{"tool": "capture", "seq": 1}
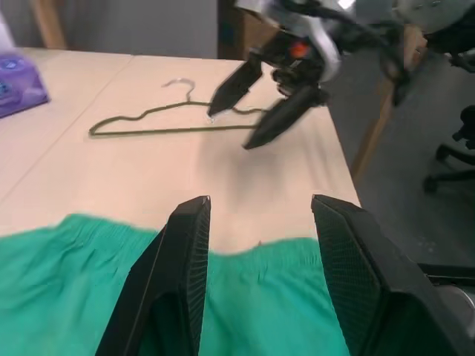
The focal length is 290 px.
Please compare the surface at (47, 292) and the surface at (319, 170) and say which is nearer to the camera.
the surface at (47, 292)

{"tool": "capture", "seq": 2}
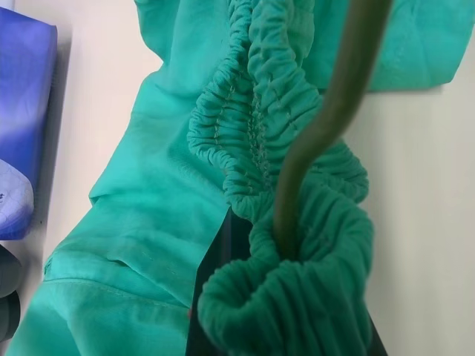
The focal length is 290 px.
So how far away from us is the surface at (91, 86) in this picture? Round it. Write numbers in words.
twenty-nine centimetres

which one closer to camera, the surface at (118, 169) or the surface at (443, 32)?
the surface at (443, 32)

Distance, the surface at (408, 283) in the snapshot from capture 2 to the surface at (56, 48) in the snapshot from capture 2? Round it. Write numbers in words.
thirty-eight centimetres

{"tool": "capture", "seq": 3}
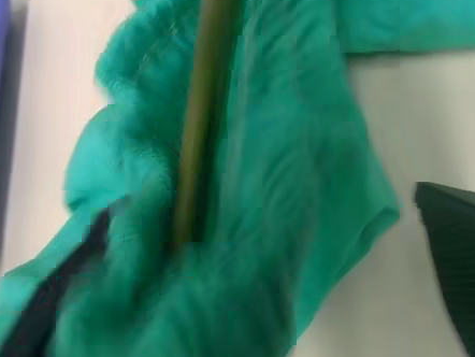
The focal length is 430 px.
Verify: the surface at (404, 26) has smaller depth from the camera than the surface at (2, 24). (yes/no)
yes

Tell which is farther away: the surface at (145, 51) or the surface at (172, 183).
the surface at (145, 51)

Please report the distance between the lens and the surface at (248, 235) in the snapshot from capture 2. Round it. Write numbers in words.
seven centimetres

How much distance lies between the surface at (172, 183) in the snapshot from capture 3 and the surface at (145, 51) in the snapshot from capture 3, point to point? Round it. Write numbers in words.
four centimetres

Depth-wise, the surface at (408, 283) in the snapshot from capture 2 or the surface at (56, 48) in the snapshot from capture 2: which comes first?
the surface at (408, 283) in the snapshot from capture 2

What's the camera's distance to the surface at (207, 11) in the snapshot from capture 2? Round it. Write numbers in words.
fourteen centimetres

